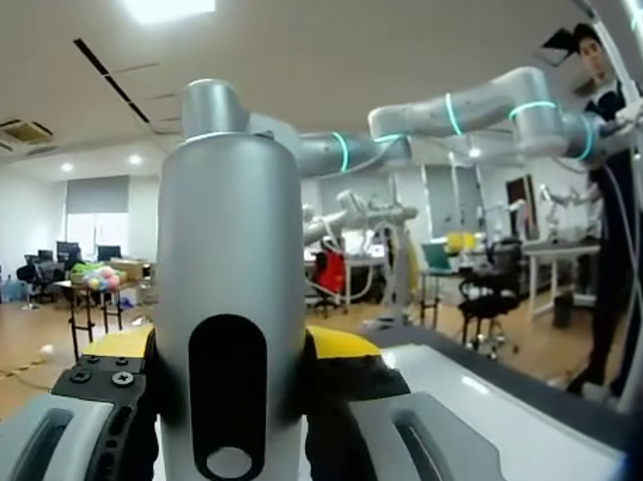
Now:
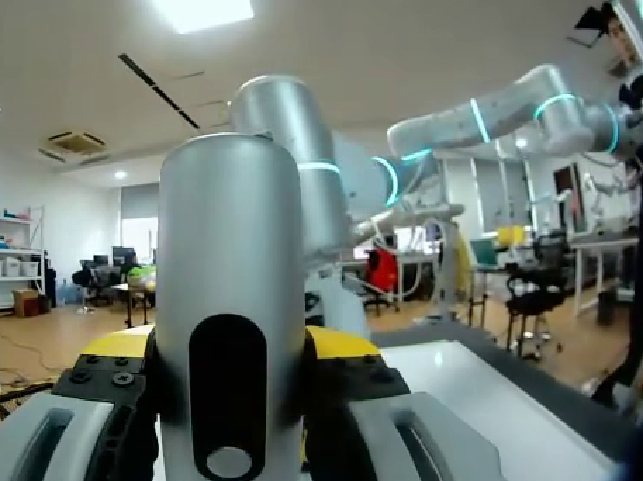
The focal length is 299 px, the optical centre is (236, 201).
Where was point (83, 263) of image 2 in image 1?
[28, 258]
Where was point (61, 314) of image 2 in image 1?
[5, 311]
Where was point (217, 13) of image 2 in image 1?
[179, 3]
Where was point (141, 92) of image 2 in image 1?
[93, 80]
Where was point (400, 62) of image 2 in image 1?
[359, 67]
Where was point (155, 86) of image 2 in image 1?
[108, 75]
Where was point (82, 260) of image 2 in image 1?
[26, 255]
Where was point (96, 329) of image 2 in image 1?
[42, 328]
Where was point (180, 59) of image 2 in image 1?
[136, 49]
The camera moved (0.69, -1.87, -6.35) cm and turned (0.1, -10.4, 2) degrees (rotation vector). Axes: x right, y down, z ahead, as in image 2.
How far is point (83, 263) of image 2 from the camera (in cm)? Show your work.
Match in image 1: (28, 258)
Lens distortion: too large to triangulate
Depth by eye ≈ 476.1 cm
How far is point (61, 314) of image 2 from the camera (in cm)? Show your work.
Match in image 1: (5, 311)
Lens distortion: too large to triangulate
Depth by eye ≈ 377.8 cm
